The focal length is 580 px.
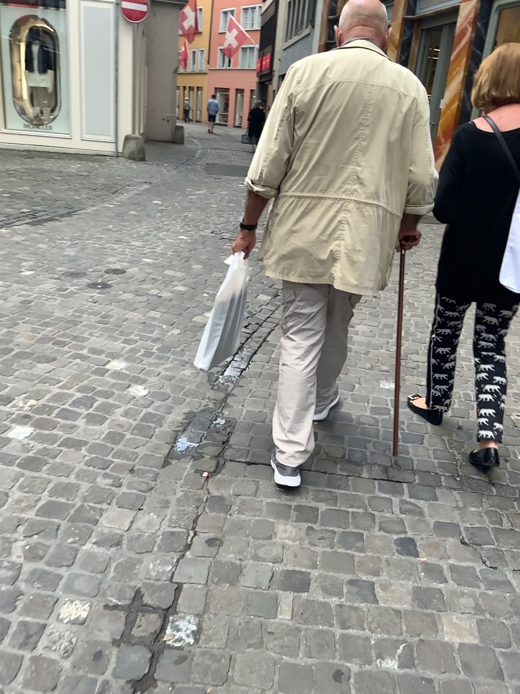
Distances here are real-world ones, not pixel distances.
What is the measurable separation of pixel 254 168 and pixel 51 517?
1325 millimetres

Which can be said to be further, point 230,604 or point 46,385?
point 46,385

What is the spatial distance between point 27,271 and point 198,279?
1258 mm

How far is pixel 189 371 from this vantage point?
2.99 metres

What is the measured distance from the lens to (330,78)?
180 cm

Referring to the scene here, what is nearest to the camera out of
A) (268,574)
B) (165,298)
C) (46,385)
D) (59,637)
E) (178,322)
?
(59,637)

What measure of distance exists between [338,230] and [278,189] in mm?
260

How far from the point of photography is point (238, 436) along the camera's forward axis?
245 cm

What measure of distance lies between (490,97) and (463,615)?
1.68m

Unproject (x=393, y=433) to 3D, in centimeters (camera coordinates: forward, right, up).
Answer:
(252, 58, -41)

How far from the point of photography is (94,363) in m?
2.95

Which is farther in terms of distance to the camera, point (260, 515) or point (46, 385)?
point (46, 385)

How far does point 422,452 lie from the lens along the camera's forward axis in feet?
7.79

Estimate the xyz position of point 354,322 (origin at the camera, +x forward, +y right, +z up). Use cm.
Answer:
(387, 64, 11)

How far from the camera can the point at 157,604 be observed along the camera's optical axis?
160 cm

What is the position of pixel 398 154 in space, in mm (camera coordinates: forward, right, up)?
(1901, 457, 607)

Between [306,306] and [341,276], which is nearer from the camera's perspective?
[341,276]

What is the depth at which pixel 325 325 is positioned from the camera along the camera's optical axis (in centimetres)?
211

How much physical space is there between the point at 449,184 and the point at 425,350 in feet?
2.49

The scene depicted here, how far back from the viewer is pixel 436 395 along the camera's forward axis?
2.47m

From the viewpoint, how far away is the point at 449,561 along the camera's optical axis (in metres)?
1.79

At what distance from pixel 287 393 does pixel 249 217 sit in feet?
2.10

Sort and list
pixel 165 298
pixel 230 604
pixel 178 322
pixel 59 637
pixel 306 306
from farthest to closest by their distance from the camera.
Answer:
pixel 165 298
pixel 178 322
pixel 306 306
pixel 230 604
pixel 59 637
